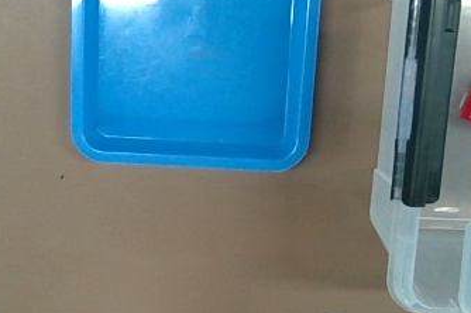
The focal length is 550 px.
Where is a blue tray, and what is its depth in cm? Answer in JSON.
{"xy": [196, 10], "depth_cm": 60.7}
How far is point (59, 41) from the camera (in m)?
0.62
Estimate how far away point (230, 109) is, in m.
0.62
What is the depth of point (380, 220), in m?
0.60
